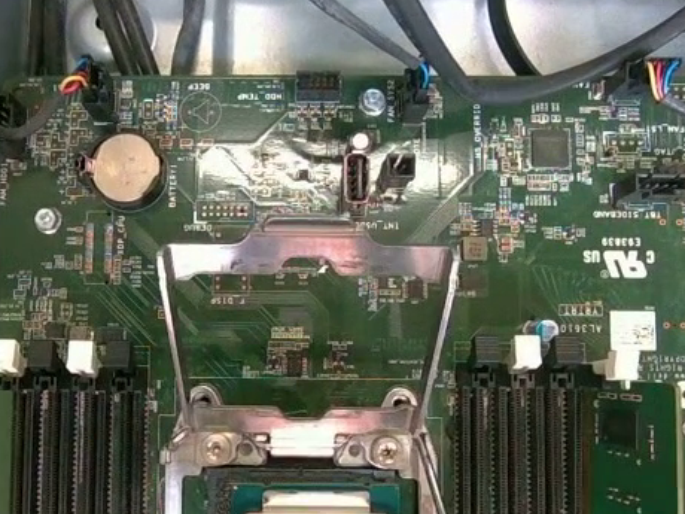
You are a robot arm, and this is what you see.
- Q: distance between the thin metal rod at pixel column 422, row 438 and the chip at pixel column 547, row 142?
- about 0.093 m
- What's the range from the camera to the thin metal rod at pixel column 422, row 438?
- about 0.164 m
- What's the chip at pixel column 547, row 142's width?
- about 0.011 m
